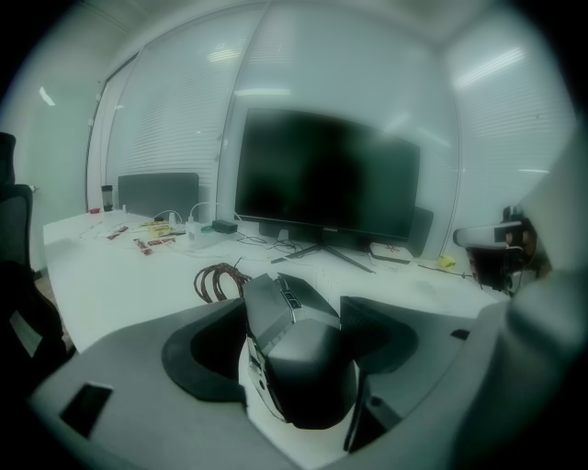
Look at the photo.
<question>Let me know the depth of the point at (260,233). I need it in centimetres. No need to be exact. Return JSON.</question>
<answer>{"result_cm": 56}</answer>
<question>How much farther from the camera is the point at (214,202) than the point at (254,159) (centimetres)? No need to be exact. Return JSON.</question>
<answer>{"result_cm": 19}</answer>
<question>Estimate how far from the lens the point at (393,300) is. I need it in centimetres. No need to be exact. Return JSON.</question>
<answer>{"result_cm": 26}</answer>
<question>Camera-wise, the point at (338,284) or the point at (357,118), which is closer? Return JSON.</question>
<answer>{"result": "point at (338,284)"}</answer>
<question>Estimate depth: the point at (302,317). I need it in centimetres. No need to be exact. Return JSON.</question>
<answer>{"result_cm": 9}</answer>
